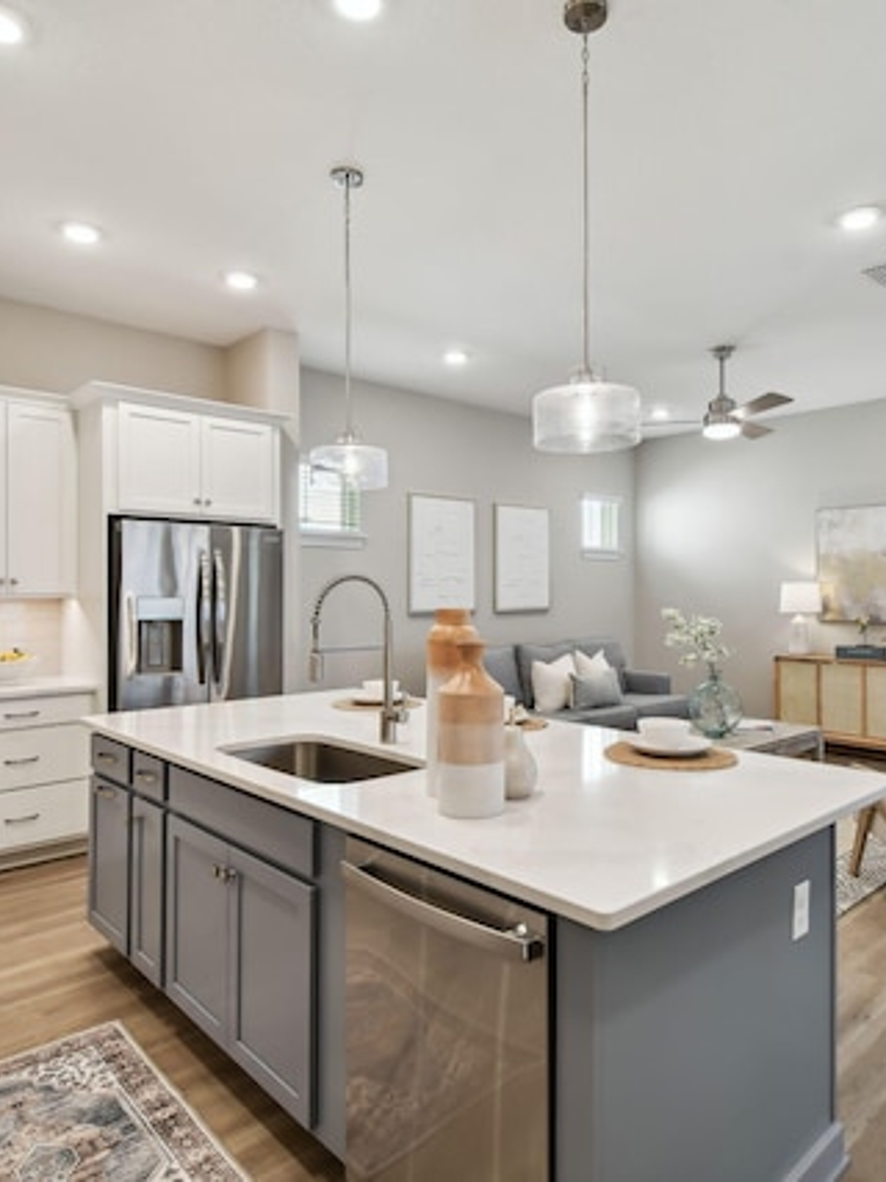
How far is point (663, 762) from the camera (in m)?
2.129
